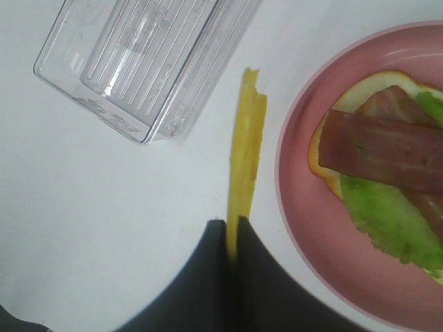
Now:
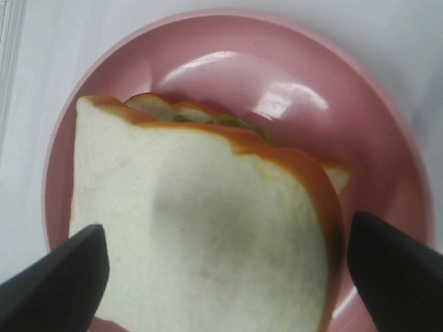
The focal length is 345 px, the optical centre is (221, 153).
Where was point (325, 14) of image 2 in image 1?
out of view
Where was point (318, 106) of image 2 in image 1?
out of view
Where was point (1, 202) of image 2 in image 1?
[196, 132]
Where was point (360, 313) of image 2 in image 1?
out of view
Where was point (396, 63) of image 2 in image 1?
out of view
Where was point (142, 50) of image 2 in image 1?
[404, 34]
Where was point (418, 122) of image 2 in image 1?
out of view
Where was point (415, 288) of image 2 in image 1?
on the gripper
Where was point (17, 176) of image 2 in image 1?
[219, 114]
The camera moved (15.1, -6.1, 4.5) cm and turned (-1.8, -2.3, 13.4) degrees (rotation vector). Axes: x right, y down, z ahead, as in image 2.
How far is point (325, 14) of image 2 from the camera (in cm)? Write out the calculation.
In image 1: out of view, so can't triangulate
Depth by eye ≈ 17.8 cm
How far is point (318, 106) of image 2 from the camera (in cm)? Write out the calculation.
In image 1: out of view, so can't triangulate
Depth by eye ≈ 17.4 cm
